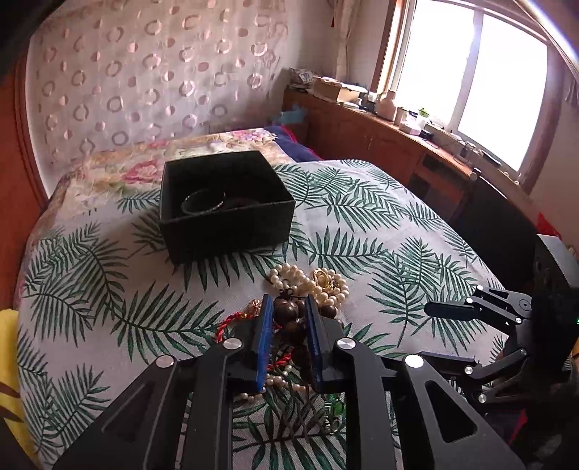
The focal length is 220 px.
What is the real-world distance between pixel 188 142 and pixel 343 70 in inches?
63.30

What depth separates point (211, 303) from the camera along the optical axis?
0.19 m

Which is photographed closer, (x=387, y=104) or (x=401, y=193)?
(x=401, y=193)

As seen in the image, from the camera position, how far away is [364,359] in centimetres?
6.7

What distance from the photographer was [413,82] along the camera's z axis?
1.28m

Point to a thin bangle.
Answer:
(203, 203)

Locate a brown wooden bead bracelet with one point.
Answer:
(287, 318)

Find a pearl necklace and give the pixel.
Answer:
(308, 282)

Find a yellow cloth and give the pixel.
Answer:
(9, 347)

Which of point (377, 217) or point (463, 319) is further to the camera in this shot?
point (377, 217)

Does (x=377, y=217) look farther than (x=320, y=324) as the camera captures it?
Yes

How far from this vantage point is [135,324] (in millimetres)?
155

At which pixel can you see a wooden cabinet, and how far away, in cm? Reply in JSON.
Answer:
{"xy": [380, 138], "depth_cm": 127.3}

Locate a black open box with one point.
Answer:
(224, 206)

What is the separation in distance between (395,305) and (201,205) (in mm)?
259

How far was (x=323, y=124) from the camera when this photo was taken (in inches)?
64.98

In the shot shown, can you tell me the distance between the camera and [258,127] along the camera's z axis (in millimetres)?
2027

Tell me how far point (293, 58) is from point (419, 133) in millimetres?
1446

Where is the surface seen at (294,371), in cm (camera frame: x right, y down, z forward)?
(0.4, 9.9, 15.5)

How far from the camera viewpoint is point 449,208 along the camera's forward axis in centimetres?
129.7

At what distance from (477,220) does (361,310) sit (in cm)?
72.1

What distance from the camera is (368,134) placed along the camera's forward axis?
4.399 ft

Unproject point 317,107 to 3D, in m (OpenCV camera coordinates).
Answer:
(0.242, -1.184, 1.622)
